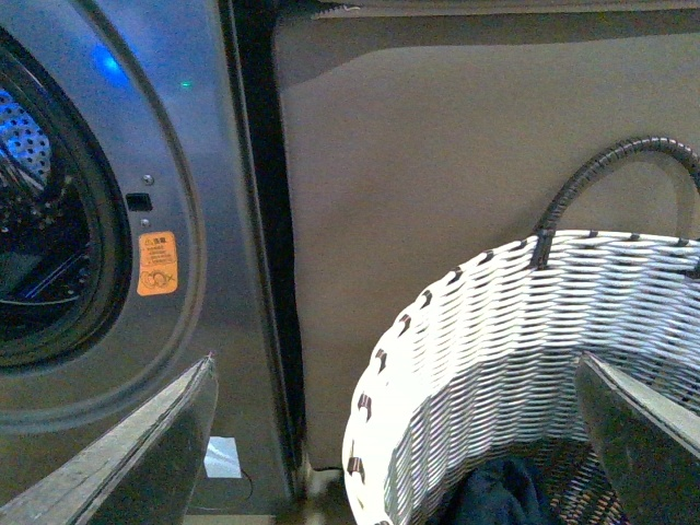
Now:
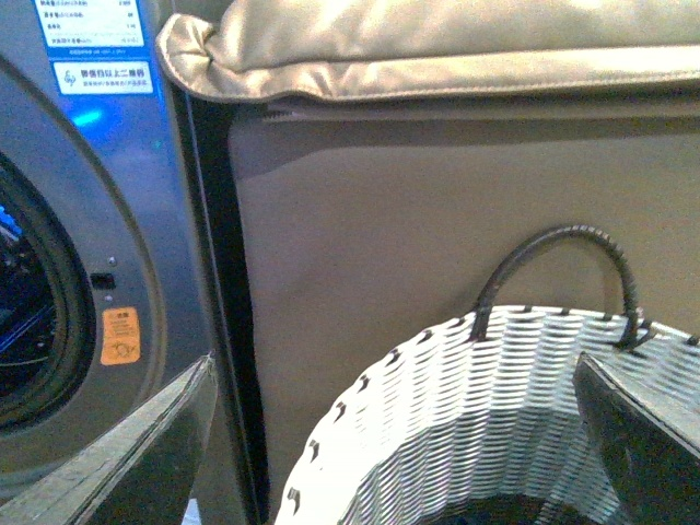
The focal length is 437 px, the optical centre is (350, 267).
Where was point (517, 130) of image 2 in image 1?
[597, 24]
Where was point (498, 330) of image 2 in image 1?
[559, 258]
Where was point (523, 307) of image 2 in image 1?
[588, 232]
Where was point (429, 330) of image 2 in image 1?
[489, 252]
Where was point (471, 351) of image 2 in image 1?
[530, 280]
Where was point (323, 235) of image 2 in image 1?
[373, 151]
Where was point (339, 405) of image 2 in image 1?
[401, 319]
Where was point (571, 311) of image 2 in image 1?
[641, 236]
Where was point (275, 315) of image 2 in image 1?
[318, 243]
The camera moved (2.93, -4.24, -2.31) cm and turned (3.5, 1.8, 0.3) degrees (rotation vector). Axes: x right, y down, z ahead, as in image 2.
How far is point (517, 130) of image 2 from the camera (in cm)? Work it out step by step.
Match in image 1: (597, 24)
Lens distortion: small
Without the rotation = (597, 24) rotated by (-3.5, -1.8, -0.3) degrees = (571, 60)
Disparity in y = 60 − 130 = -70 px
Pixels from centre = 60 − 267 = -207 px
Depth = (focal length × move down − pixels from centre × move ahead) / disparity = (437 × (-4.24) − (-207) × (-2.31)) / (-70) = (-1852.88 − 478.17) / (-70) = -2331.05 / (-70) = 33.3 cm
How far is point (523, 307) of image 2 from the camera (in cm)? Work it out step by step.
Match in image 1: (588, 232)
Lens distortion: small
Without the rotation = (588, 232) rotated by (-3.5, -1.8, -0.3) degrees = (570, 258)
Disparity in y = 258 − 307 = -49 px
Pixels from centre = 258 − 267 = -9 px
Depth = (focal length × move down − pixels from centre × move ahead) / disparity = (437 × (-4.24) − (-9) × (-2.31)) / (-49) = (-1852.88 − 20.79) / (-49) = -1873.67 / (-49) = 38.2 cm
